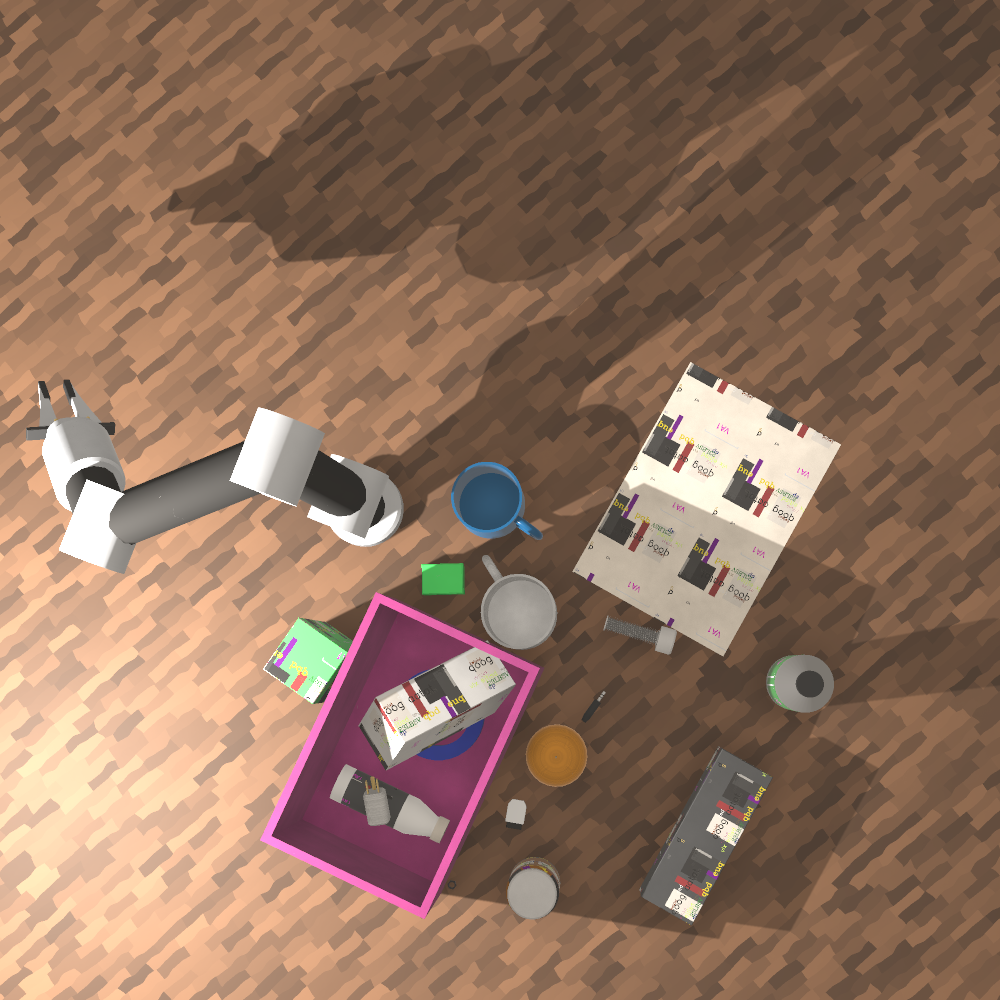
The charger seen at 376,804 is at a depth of 2.1 m.
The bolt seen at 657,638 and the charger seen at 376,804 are 0.4 m apart.
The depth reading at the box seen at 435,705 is 2.1 m.
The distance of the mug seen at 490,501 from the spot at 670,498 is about 0.2 m.
